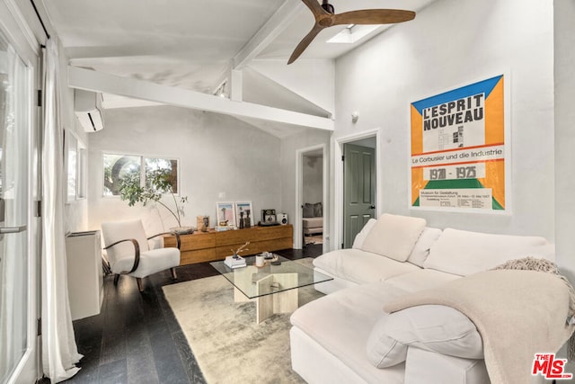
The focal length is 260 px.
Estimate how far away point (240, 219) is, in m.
5.129
